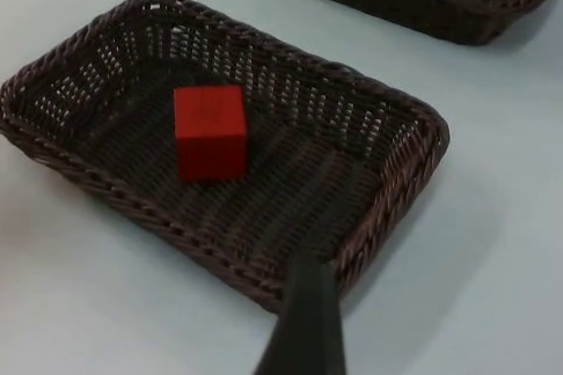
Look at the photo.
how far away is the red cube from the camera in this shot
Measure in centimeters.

49.8

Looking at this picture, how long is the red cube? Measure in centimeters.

6.8

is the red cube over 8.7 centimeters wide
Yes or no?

No.

